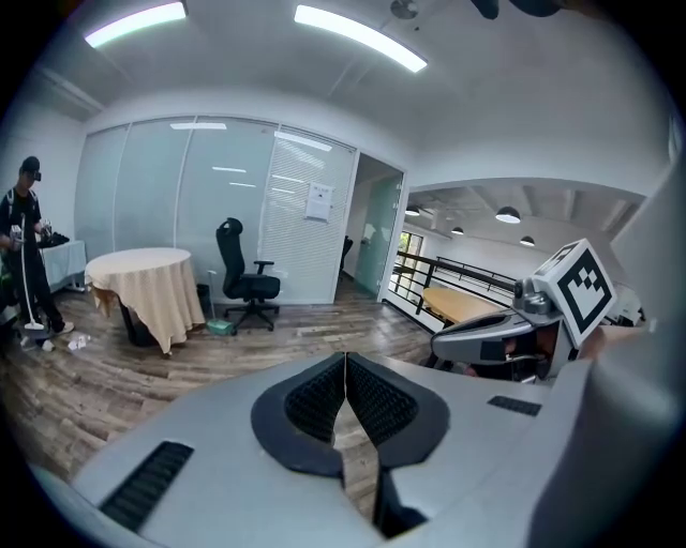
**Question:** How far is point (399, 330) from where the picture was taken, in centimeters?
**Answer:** 206 cm

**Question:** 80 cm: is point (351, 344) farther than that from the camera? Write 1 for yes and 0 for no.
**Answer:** 1

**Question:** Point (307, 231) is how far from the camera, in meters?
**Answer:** 2.08 m

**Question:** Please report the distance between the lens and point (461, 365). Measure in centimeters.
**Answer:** 142 cm

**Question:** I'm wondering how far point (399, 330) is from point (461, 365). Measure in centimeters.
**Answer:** 88 cm

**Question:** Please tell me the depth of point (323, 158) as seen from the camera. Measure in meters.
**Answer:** 1.88 m

